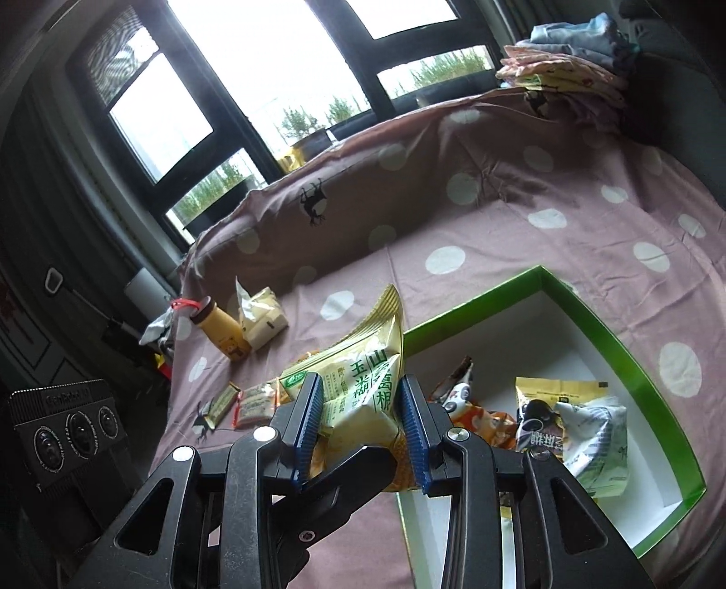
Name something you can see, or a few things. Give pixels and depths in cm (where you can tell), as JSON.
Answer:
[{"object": "tissue pack", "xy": [263, 317], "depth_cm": 50.0}, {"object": "dotted pink sheet", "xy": [522, 190], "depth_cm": 42.6}, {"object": "green box", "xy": [625, 365]}, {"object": "yellow bottle", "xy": [220, 331], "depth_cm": 49.3}, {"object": "dark pack", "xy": [554, 408]}, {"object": "panda pack", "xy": [458, 399], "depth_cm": 20.9}]

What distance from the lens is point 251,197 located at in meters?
0.64

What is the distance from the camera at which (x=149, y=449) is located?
116.5 centimetres

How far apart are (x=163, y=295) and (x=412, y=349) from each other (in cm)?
125.4

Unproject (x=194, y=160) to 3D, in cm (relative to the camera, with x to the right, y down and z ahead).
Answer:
(-78.9, -71.3, 101.8)

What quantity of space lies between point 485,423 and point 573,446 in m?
0.08

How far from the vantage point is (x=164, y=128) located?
35.35 inches

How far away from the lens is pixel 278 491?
0.220ft

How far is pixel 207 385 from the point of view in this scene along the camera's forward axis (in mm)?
510

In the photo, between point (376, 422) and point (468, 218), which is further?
point (468, 218)

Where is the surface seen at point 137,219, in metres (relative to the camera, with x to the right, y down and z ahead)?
(-1.128, -0.459, 1.028)

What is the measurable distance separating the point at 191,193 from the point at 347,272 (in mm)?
1163

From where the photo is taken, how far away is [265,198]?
63.9cm

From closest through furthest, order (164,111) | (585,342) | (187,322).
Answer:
(585,342)
(187,322)
(164,111)

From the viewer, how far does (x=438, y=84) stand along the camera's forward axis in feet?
3.13

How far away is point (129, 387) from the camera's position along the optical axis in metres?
1.66

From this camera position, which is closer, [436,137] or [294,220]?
[436,137]

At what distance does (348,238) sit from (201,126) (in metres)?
1.05
